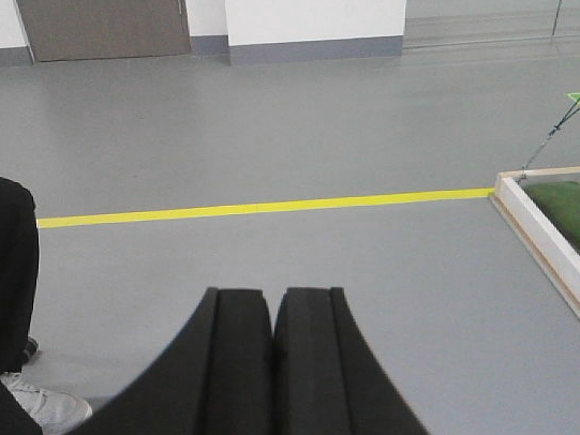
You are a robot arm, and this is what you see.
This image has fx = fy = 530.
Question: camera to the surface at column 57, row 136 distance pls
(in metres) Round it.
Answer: 2.23 m

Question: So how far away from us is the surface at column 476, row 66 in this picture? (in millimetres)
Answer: 2696 mm

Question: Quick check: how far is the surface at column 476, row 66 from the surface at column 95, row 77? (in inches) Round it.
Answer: 79 in

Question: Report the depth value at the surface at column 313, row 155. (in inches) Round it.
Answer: 79 in

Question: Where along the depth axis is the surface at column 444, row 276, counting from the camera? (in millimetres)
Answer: 1435 mm

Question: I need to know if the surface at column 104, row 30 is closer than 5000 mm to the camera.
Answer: yes

